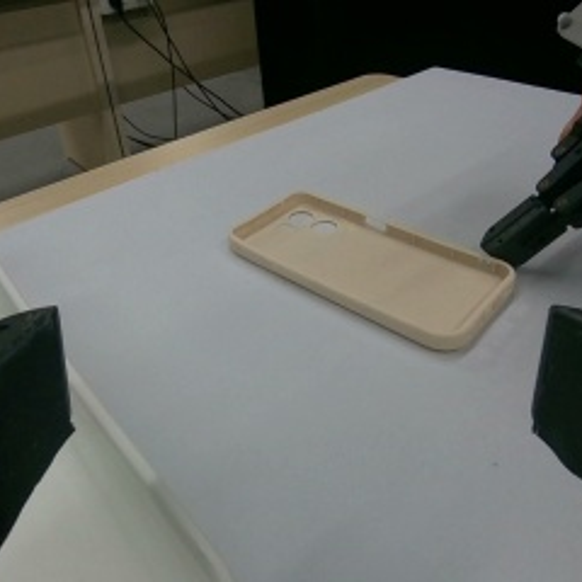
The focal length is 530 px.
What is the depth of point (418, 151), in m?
0.463
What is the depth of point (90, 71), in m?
1.592
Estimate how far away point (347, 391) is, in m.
0.250
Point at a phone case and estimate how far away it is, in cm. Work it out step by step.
Position in the image: (428, 287)
Endpoints: (242, 225), (496, 315)
Apparent size = sqrt((496 - 242)**2 + (315 - 225)**2) = 269 px
True size ~ 17.3 cm
Depth = focal length * true size / apparent size = 530 * 17.3 / 269 = 34.1 cm
